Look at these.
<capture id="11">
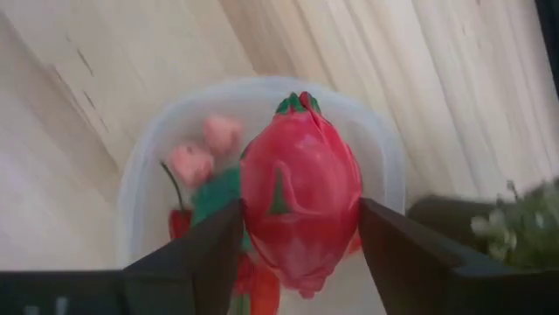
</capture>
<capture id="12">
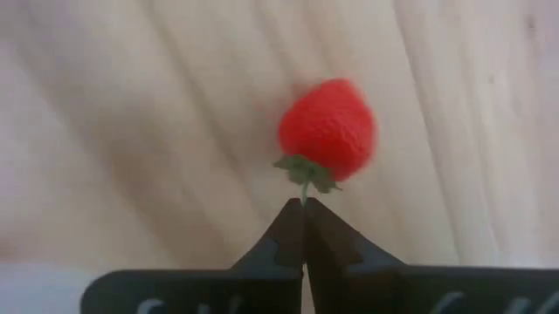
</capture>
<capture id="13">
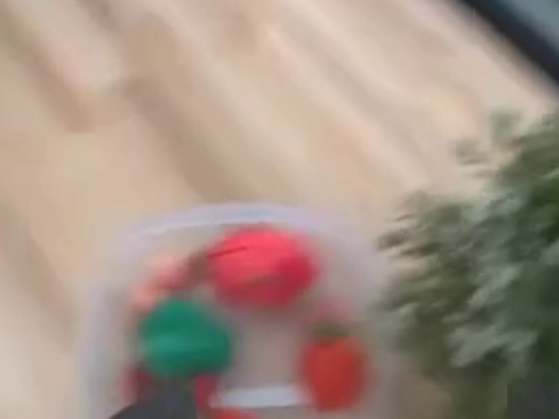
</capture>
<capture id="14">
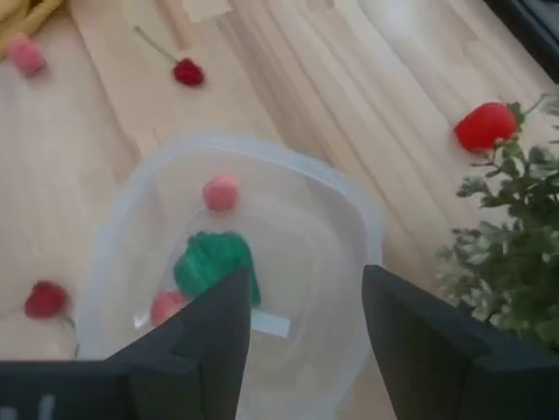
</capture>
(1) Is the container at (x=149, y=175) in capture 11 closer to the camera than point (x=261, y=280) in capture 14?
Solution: Yes.
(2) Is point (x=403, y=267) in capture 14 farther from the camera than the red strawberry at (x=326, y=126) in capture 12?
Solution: Yes.
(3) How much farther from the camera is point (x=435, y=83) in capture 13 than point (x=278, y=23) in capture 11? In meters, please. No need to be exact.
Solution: 0.34
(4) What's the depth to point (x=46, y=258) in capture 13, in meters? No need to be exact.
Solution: 0.46
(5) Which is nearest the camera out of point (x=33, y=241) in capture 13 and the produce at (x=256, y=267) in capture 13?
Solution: produce at (x=256, y=267) in capture 13
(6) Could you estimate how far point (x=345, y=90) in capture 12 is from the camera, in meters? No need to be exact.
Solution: 0.13
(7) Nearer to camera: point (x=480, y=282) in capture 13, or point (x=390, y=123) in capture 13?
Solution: point (x=480, y=282) in capture 13
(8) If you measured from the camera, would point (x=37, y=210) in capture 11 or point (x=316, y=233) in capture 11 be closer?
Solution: point (x=316, y=233) in capture 11
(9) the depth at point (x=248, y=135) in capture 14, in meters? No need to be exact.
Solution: 0.31
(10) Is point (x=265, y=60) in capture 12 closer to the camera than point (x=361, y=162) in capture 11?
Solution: Yes.
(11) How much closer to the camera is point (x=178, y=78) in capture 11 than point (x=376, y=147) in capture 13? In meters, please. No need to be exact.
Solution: 0.33
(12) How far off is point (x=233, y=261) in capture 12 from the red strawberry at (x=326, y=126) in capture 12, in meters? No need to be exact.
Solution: 0.09
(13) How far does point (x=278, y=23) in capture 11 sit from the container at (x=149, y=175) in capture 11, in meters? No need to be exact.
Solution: 0.14
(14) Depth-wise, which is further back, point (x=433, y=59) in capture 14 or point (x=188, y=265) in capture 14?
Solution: point (x=433, y=59) in capture 14
